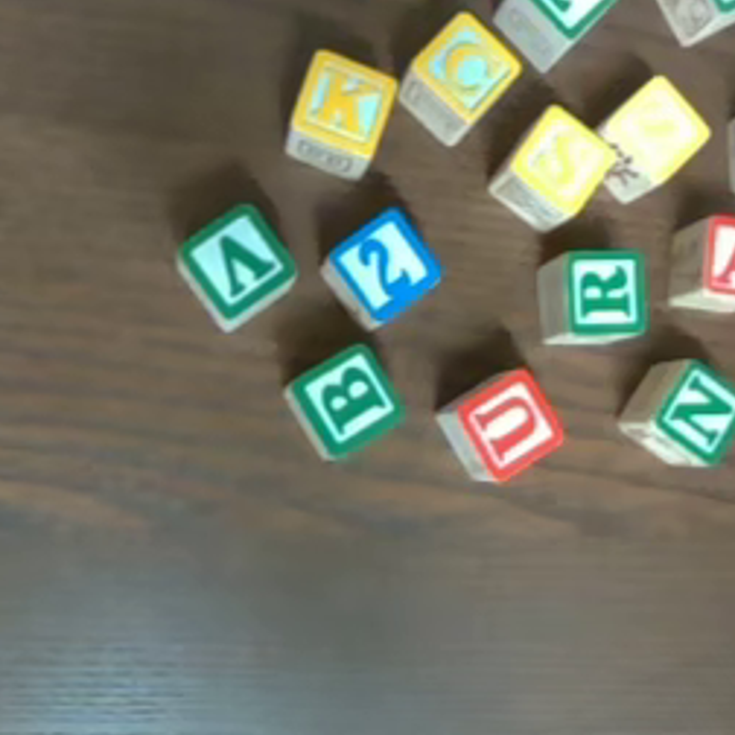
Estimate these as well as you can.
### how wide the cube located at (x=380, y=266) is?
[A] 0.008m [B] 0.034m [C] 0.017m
[B]

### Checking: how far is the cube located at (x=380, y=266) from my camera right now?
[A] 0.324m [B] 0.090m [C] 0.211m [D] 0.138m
[A]

